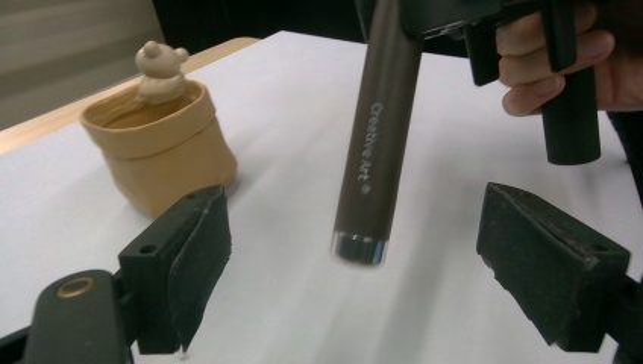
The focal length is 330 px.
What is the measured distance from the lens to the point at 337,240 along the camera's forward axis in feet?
0.341

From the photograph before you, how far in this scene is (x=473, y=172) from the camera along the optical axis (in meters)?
0.274

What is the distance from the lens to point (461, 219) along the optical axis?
23.2cm

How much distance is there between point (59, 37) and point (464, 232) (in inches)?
58.92

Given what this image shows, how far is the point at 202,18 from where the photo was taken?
114.6cm

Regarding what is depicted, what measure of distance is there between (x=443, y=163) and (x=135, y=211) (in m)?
0.249

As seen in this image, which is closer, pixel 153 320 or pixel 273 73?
pixel 153 320

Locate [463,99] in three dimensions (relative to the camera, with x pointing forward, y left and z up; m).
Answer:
(0.380, -0.166, 0.096)

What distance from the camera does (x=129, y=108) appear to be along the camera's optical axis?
0.733 feet

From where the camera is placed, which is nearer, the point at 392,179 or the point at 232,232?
the point at 392,179

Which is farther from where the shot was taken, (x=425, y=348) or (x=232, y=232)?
(x=232, y=232)

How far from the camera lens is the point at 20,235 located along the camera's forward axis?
222mm

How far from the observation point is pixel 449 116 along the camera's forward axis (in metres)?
0.350

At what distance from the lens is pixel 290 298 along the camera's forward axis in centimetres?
18.5

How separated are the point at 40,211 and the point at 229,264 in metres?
0.158

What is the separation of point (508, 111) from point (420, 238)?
0.093 metres

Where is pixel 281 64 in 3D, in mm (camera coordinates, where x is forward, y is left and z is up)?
(463, 55, 166)

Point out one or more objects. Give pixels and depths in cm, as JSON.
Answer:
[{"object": "handle", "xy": [378, 144], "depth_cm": 10.2}]
